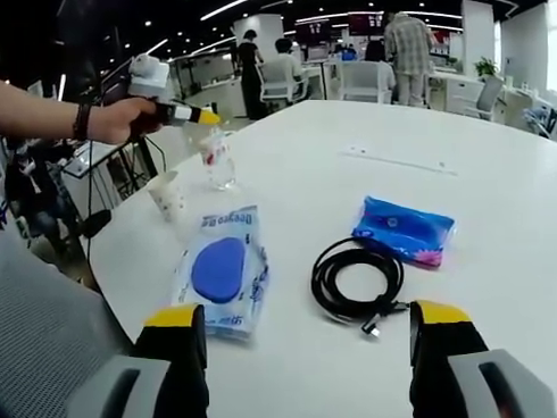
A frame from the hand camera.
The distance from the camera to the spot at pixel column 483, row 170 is 39.0 cm.
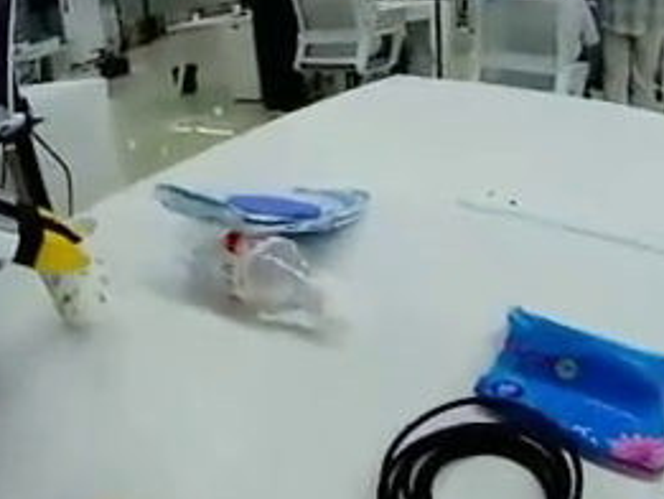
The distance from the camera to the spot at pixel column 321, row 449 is 29.7 cm.
